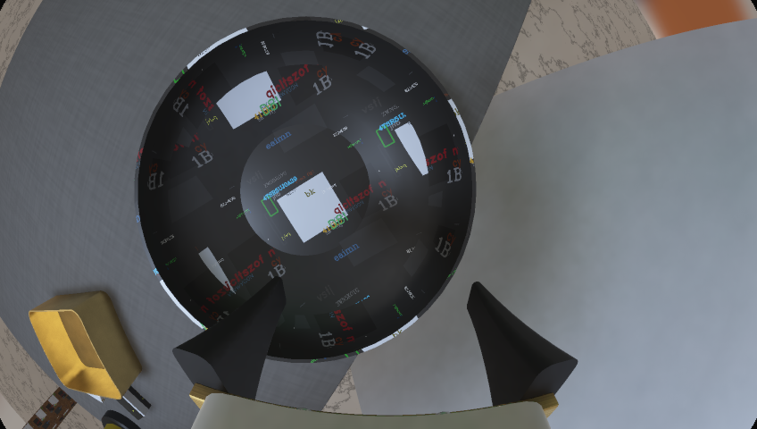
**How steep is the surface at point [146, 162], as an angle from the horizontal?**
84 degrees

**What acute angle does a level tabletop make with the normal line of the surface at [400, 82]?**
27 degrees

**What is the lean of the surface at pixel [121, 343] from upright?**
0 degrees

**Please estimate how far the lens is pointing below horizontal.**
75 degrees

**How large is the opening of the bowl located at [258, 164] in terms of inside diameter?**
222 millimetres

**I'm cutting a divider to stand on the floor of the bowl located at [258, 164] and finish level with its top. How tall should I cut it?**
68 millimetres

